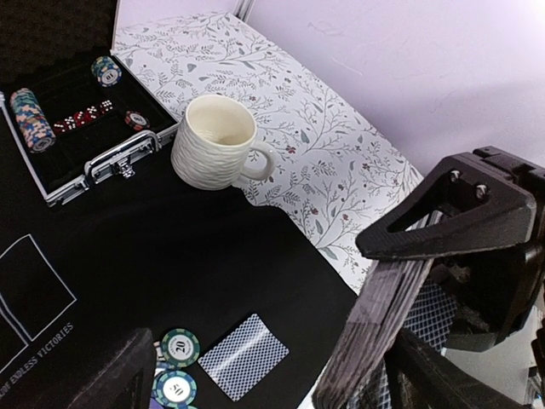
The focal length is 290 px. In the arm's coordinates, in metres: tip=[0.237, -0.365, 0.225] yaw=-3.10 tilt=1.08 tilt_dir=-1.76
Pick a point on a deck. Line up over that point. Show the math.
Deck: pixel (379, 328)
Where the gripper would land: (189, 359)
Gap right in the image ≈ 0.029 m
Gap up in the image ≈ 0.004 m
Image right, in the arm's axes = (cos(yaw), sin(yaw)) = (cos(-3.10), sin(-3.10)) = (-0.999, -0.042)
Image up, in the arm's axes = (-sin(yaw), cos(yaw)) = (0.042, -0.999)
Move = gap right * image right + gap up * image up = 0.029 * (-0.999, -0.042) + 0.004 * (0.042, -0.999) = (-0.029, -0.005) m
Target = tip + move = (0.237, -0.365) + (-0.029, -0.005) = (0.208, -0.370) m
Distance to move = sqrt((-0.029)^2 + (-0.005)^2) = 0.029 m
Lined up to begin with (within 0.02 m)? 0.029 >= 0.02, so no
